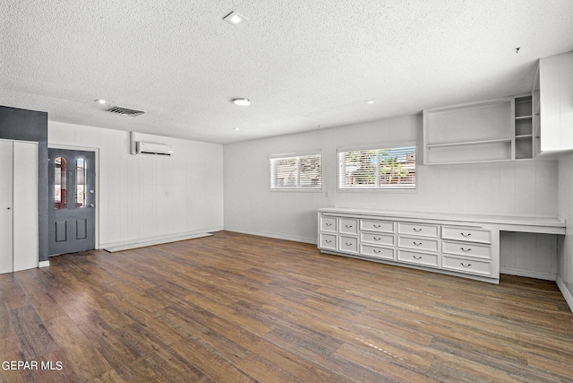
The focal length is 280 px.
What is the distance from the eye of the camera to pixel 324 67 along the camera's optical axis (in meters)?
2.97

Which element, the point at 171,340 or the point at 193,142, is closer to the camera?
the point at 171,340

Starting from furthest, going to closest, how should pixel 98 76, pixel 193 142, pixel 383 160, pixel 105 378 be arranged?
pixel 193 142 → pixel 383 160 → pixel 98 76 → pixel 105 378

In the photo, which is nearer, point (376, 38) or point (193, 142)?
point (376, 38)

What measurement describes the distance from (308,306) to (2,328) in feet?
9.57

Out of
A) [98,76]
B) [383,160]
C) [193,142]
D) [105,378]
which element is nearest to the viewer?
[105,378]

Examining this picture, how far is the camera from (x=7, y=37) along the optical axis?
2303 millimetres

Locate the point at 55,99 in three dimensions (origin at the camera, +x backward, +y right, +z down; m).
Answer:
(-3.90, -3.24, -1.30)

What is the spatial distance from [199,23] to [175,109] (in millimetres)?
2640

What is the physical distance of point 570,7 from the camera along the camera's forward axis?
1983mm

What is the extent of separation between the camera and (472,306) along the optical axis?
3.01 meters

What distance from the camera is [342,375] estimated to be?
1927mm

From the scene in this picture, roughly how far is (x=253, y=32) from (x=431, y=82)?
92.3 inches

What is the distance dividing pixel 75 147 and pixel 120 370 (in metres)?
5.16

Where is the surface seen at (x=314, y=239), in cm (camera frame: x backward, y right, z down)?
(-628, 64, 109)

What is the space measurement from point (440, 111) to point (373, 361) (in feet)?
13.0

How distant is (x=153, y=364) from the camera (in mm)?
2051

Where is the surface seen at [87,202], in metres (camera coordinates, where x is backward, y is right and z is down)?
(-5.71, -4.10, 0.22)

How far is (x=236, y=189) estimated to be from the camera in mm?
8023

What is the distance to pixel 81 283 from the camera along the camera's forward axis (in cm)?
376

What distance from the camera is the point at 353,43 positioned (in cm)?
247

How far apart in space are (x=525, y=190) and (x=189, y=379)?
4.77 metres

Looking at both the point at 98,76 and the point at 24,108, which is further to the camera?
the point at 24,108
